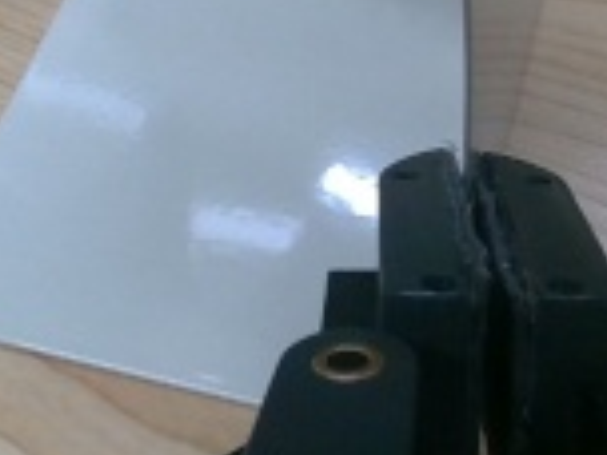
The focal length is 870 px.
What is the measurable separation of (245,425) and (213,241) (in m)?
0.03

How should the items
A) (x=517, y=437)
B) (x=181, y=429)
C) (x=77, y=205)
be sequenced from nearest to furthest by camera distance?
(x=517, y=437) < (x=181, y=429) < (x=77, y=205)

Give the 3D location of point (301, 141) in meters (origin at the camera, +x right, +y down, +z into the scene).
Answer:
(0.000, -0.014, 0.141)

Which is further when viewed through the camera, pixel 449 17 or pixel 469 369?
pixel 449 17

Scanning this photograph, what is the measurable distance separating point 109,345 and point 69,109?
0.05 metres

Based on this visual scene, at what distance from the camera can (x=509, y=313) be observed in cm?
8.0

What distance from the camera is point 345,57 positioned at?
0.15 meters

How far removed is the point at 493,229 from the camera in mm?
91

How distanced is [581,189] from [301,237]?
0.04 metres

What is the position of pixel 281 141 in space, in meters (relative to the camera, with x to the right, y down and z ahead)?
(-0.003, -0.014, 0.142)

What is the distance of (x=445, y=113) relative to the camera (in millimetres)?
138

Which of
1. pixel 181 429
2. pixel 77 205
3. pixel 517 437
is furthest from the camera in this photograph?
pixel 77 205

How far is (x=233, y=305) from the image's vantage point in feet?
0.43

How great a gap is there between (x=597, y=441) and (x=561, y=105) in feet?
0.23

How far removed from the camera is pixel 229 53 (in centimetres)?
15.3

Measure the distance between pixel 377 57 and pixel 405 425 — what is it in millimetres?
93

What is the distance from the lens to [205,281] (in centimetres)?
13.4

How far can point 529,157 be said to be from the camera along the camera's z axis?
13.1cm

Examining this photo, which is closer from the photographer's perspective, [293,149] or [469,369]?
[469,369]

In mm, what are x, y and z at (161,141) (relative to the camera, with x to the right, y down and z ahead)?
(-23, -14, 148)

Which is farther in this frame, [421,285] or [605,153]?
[605,153]

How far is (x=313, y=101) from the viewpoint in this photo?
5.69 inches
